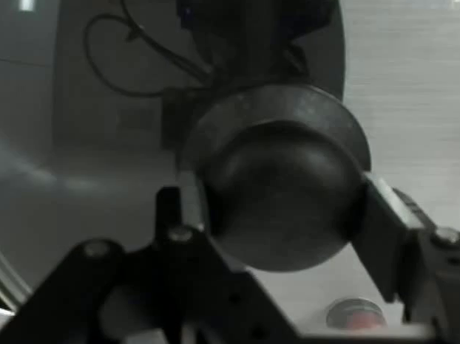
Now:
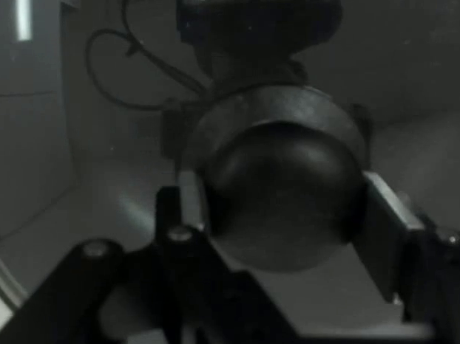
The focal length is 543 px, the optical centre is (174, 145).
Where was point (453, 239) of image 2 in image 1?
on the gripper
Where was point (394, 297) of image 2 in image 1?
on the gripper
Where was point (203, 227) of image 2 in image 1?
on the gripper
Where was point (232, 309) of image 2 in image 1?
on the gripper
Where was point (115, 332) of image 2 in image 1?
on the gripper
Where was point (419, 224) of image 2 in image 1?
on the gripper
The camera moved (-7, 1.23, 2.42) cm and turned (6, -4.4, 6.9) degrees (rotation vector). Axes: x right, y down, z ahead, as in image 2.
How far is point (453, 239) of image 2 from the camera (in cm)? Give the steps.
In image 1: it moves with the camera, so can't triangulate
Estimated depth ≈ 12.4 cm
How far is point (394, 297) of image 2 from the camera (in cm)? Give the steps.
In image 1: it moves with the camera, so can't triangulate
Estimated depth ≈ 13.9 cm
